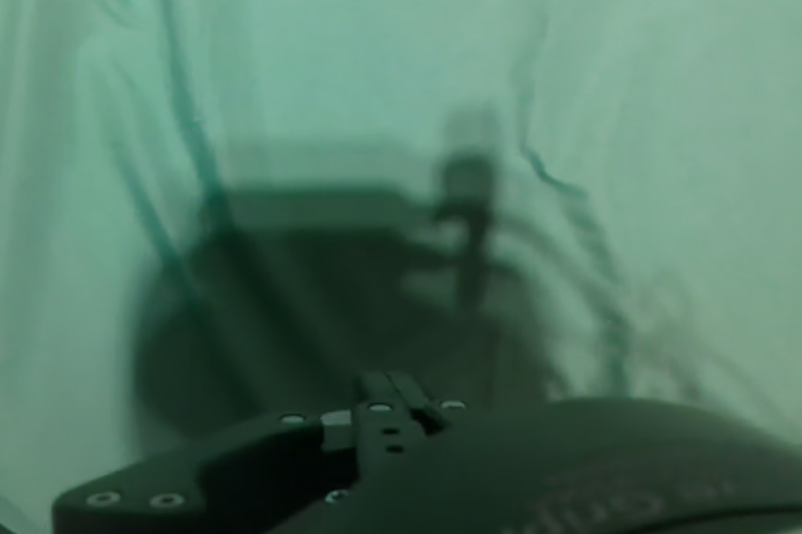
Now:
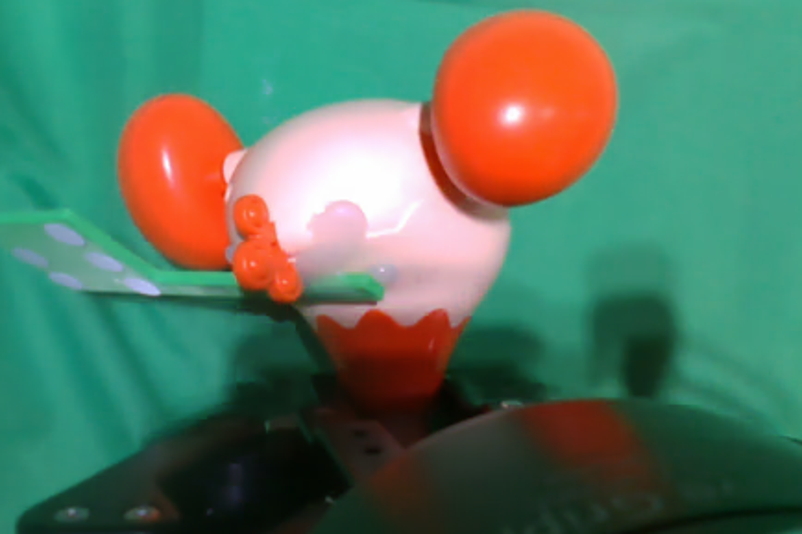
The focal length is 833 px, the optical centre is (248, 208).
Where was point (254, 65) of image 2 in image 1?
out of view
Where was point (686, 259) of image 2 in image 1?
[494, 112]
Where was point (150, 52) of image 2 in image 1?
out of view
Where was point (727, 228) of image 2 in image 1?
[523, 94]
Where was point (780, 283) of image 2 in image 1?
[551, 133]
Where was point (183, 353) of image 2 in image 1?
[172, 143]
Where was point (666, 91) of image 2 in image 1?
[498, 2]
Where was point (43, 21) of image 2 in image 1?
out of view
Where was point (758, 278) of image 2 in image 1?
[537, 128]
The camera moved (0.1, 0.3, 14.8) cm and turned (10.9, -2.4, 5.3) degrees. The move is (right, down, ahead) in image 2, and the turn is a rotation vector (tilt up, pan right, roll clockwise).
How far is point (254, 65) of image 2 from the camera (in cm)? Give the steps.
In image 1: out of view, so can't triangulate
Depth by eye ≈ 26.3 cm
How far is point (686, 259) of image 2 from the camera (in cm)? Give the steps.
In image 1: (494, 112)
Lens distortion: small
Corrected for the turn = (494, 112) rotated by (-10.9, 2.4, -5.3) degrees = (528, 246)
Parallax in x = 528 - 686 = -158 px
Pixels from centre = 528 - 248 = 280 px
Depth = (focal length · move right - pixels from centre · move ahead) / parallax = (833 · 0.1 - 280 · 14.8) / (-158) = (83.3 - 4144) / (-158) = -4060.7 / (-158) = 25.7 cm
